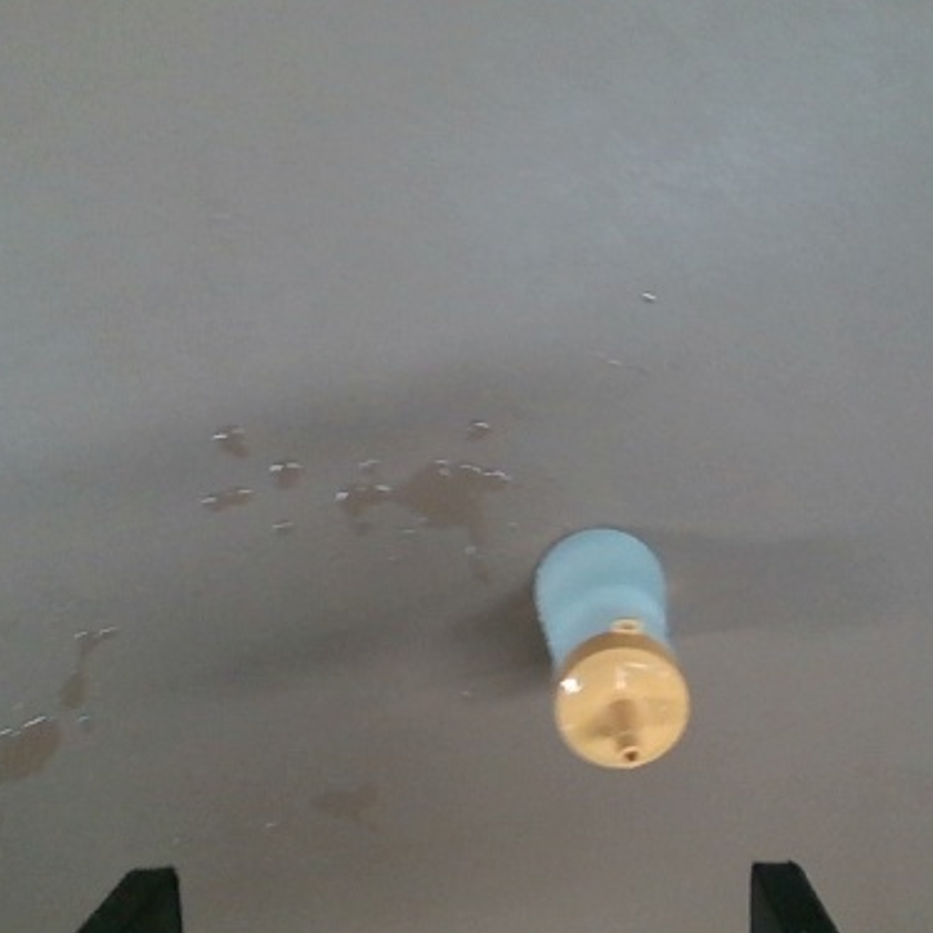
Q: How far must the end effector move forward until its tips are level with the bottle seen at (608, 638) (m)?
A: 0.230 m
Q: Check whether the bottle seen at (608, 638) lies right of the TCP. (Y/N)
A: Y
